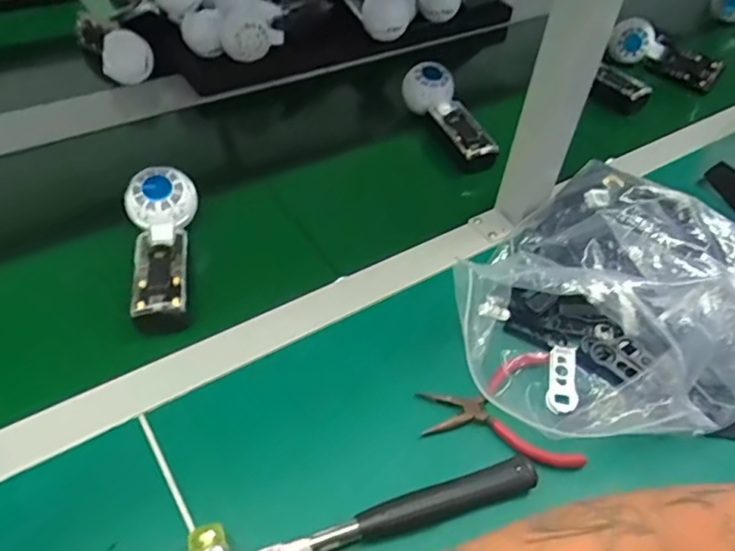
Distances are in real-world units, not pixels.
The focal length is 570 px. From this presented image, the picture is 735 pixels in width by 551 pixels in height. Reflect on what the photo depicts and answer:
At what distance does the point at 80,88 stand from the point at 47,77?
56 millimetres

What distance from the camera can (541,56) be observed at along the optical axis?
496mm

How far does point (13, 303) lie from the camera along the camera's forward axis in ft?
1.869

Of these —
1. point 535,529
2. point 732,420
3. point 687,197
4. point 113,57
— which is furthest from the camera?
point 113,57

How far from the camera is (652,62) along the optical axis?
0.875 m

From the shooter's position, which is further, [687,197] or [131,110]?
[131,110]

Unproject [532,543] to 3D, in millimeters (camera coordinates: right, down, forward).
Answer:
(83, 134, 285)

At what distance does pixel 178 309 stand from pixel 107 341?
0.182 m

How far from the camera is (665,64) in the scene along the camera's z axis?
0.873 meters

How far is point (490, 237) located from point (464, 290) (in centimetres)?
14.3

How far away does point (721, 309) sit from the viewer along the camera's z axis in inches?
19.22

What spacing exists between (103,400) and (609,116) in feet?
2.524

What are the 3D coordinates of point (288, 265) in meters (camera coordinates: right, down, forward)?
(-0.082, -0.011, 0.590)

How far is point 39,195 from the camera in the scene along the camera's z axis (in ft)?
1.929

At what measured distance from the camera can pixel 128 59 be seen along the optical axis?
2.369ft

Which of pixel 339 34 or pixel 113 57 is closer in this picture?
pixel 113 57

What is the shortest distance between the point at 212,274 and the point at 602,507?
43.4 centimetres

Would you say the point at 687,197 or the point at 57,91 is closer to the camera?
the point at 687,197

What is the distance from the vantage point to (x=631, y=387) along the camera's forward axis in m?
0.452

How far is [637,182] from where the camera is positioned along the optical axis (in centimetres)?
59.4

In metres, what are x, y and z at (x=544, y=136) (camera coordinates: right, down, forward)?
(0.170, -0.134, 0.548)

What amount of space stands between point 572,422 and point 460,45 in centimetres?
69.0

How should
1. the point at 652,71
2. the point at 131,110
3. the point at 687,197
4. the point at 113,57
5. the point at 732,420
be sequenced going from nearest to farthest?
the point at 732,420 < the point at 687,197 < the point at 113,57 < the point at 131,110 < the point at 652,71
